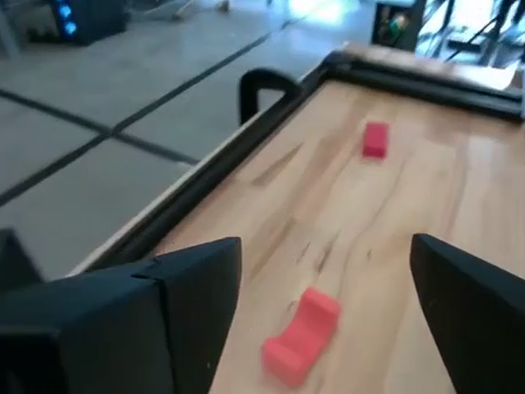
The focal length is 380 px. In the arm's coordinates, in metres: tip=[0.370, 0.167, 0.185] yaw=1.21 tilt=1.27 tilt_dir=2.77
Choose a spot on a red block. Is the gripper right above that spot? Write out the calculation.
Red block: pixel (305, 331)
Spot straight below the gripper: below the picture
Error right in the picture ≈ 0.005 m
Error up in the picture ≈ 0.082 m
Picture right, in the arm's axes = (cos(yaw), sin(yaw)) = (cos(1.21), sin(1.21)) = (0.353, 0.936)
Picture up, in the arm's axes = (-sin(yaw), cos(yaw)) = (-0.936, 0.353)
Move = error right · picture right + error up · picture up = 0.005 · (0.353, 0.936) + 0.082 · (-0.936, 0.353) = (-0.075, 0.034) m
Goal = tip + move = (0.370, 0.167) + (-0.075, 0.034) = (0.295, 0.201) m
Distance to move = √((-0.075)² + 0.034²) = 0.082 m
Lined up (within 0.02 m)? 0.082 ≥ 0.02, so no
